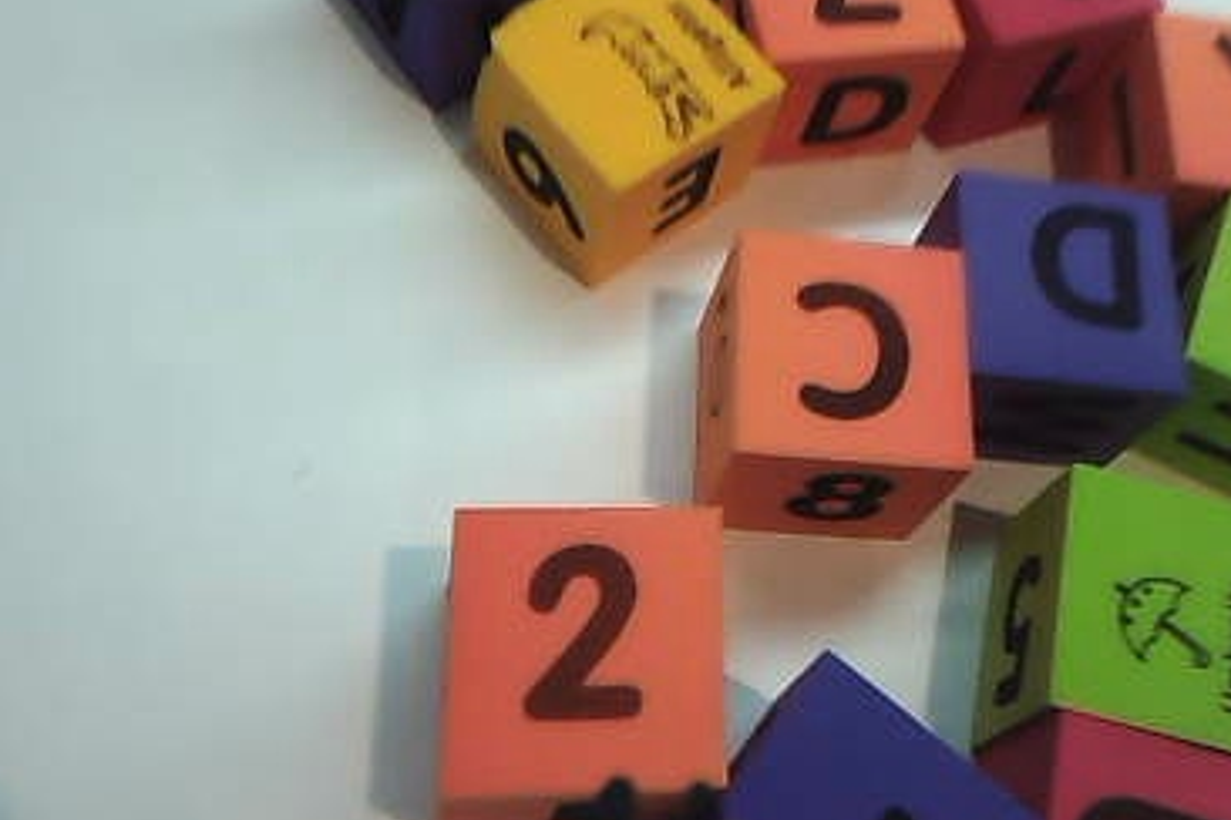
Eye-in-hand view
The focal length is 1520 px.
**Do you know how wide the orange block @ x=586, y=613 is?**
4.8 centimeters

**In this picture, how far from the camera is the orange cube @ x=1215, y=109?**
36.7 centimeters

